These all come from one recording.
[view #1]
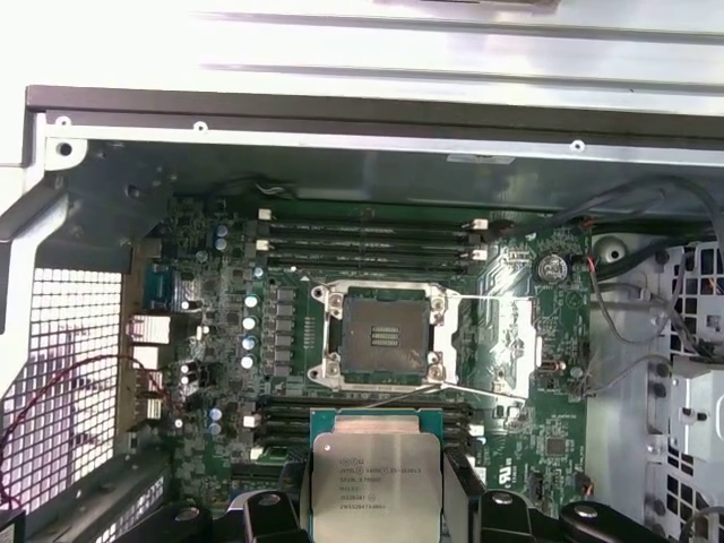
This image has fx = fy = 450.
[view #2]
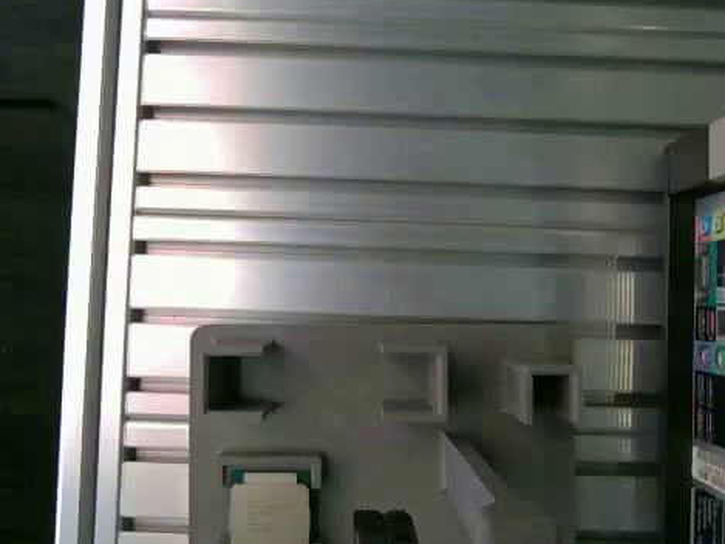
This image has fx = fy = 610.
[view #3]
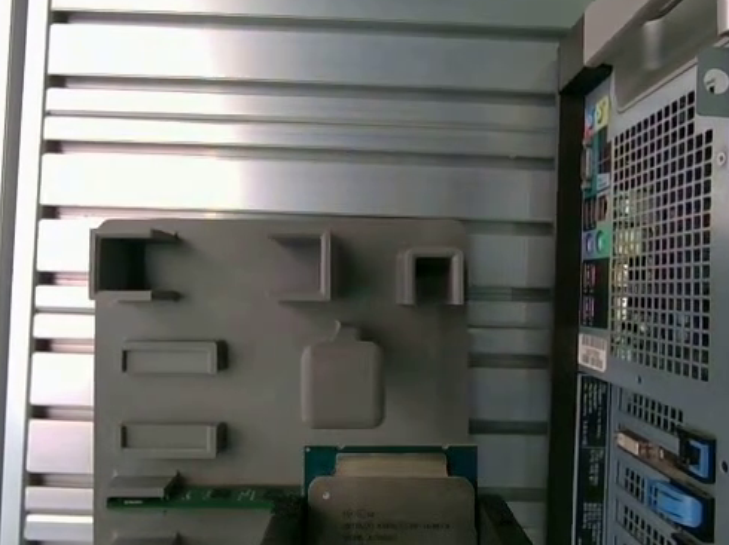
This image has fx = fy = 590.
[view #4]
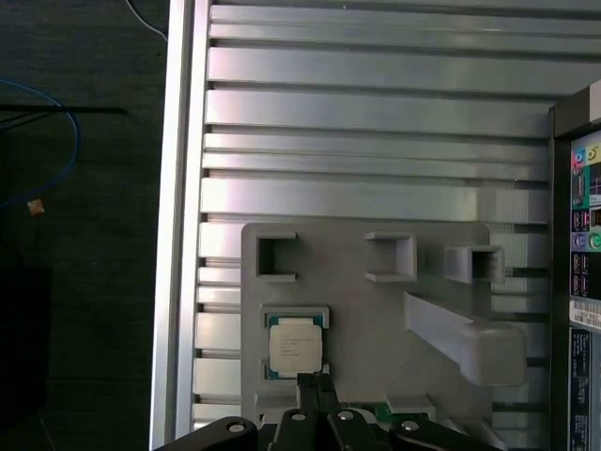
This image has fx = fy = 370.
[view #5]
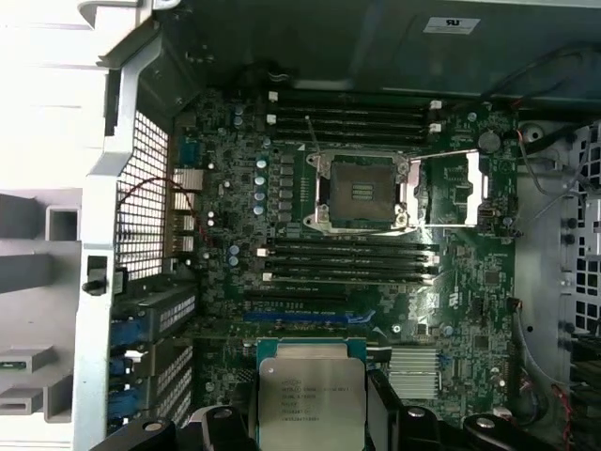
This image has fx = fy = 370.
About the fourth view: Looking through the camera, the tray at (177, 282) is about 334 millimeters away.
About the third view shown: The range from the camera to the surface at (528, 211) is 351 millimeters.
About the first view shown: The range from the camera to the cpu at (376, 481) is 142 millimeters.
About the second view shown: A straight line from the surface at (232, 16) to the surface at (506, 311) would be 238 millimeters long.
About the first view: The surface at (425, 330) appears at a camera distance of 306 millimeters.
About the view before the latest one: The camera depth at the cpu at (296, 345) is 304 millimeters.
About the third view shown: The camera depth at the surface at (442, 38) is 353 millimeters.
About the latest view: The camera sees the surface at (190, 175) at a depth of 305 millimeters.
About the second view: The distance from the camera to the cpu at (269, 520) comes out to 326 millimeters.
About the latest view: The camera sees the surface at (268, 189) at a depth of 334 millimeters.
